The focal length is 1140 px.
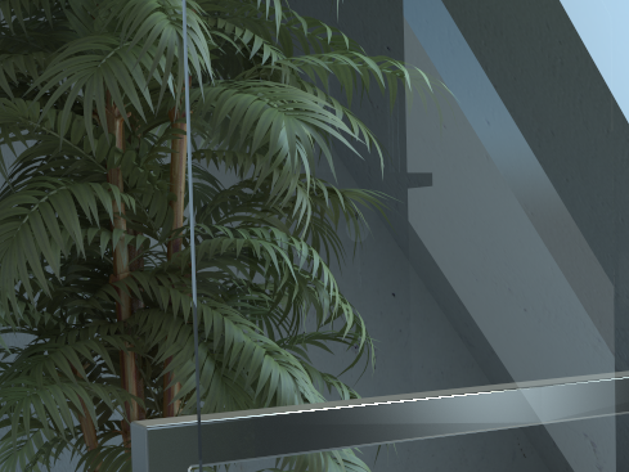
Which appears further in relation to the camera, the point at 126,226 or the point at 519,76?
the point at 126,226

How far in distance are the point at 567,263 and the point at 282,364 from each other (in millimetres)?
215

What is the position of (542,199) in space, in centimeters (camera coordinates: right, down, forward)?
(15, -2, 74)

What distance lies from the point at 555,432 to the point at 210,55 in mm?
329

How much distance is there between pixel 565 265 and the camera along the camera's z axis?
74cm

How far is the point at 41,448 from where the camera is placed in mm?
1927

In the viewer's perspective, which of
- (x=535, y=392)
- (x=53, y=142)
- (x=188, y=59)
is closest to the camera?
(x=188, y=59)

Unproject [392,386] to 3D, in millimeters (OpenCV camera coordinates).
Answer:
(47, 90, 680)

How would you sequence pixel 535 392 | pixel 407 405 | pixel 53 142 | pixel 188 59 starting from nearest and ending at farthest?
1. pixel 188 59
2. pixel 407 405
3. pixel 535 392
4. pixel 53 142

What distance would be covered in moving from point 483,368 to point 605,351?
0.33 feet

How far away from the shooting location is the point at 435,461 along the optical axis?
0.69 metres

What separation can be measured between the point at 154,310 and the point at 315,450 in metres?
1.10

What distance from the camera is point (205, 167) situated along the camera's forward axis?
627 mm

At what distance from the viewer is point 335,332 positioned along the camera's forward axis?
2.17 feet

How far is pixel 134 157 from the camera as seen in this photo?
1719 millimetres

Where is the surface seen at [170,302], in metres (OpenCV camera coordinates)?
(-0.23, 0.11, 1.80)

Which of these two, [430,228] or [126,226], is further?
[126,226]

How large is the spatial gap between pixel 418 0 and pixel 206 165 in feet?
0.56

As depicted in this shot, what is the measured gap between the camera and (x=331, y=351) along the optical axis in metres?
0.66

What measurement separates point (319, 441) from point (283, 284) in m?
0.09

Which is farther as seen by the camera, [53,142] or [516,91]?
[53,142]

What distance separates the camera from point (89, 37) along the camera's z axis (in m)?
1.49

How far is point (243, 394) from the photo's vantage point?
25.0 inches
